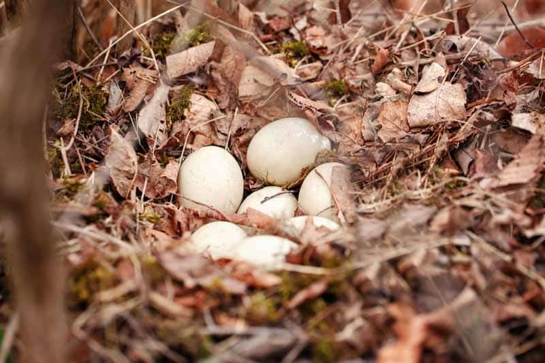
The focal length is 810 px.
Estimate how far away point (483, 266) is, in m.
0.445
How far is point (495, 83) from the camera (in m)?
0.565
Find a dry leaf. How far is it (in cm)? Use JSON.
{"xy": [121, 162], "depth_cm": 54.7}
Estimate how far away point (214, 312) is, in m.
0.431
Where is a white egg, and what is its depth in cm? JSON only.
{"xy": [285, 150], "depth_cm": 56.4}
